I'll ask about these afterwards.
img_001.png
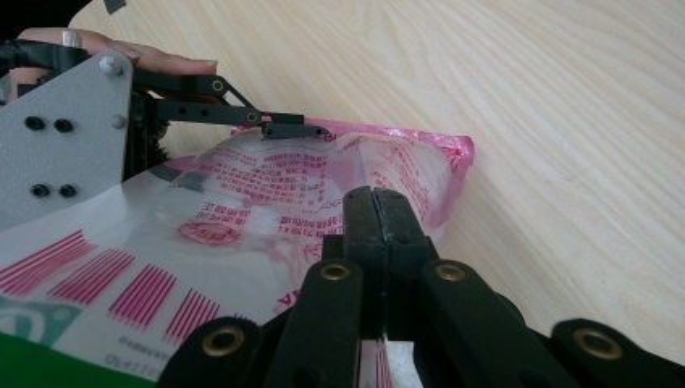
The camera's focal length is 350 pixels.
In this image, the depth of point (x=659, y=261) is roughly 8.2 inches.
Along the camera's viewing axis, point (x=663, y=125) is 8.7 inches out.
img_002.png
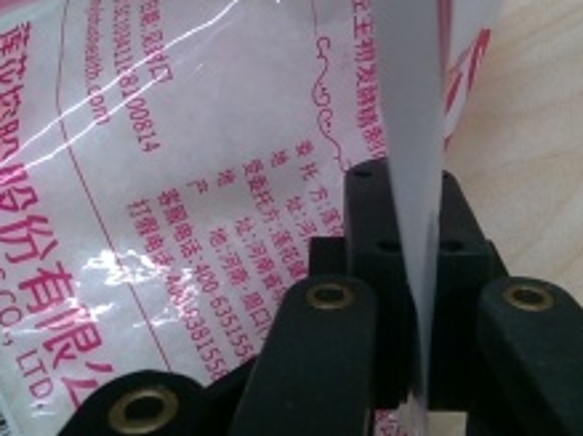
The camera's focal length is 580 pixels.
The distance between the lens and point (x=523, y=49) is 5.5 inches.
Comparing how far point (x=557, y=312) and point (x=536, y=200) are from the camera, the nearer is point (x=557, y=312).
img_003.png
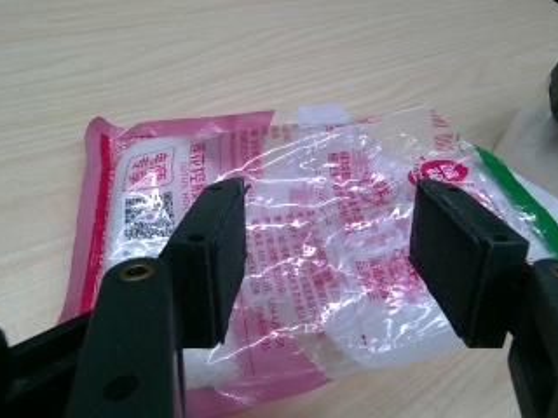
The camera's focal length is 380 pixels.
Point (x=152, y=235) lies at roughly 6.6 inches from the camera.
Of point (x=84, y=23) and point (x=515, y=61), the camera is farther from point (x=515, y=61).
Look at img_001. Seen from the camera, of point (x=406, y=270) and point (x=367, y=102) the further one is point (x=367, y=102).
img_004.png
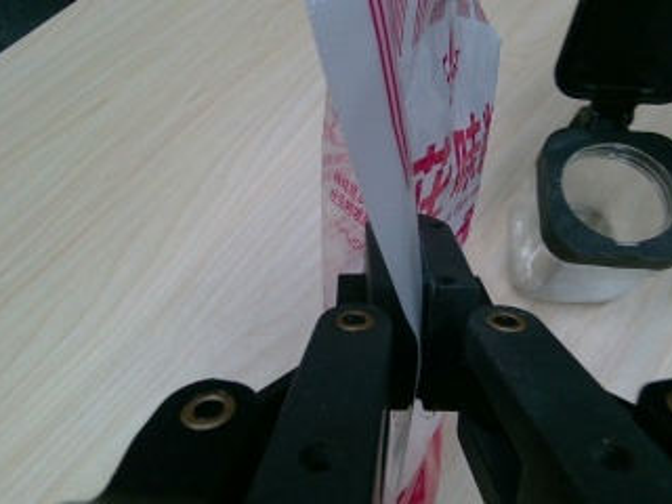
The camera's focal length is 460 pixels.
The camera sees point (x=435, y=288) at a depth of 3.1 inches.
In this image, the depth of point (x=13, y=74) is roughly 15.5 inches.
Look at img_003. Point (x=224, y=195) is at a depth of 3.8 inches.
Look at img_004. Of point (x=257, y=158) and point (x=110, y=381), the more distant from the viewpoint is point (x=257, y=158).
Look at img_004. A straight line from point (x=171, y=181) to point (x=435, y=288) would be 11.7 inches long.
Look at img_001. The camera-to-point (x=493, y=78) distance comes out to 10.0 inches.
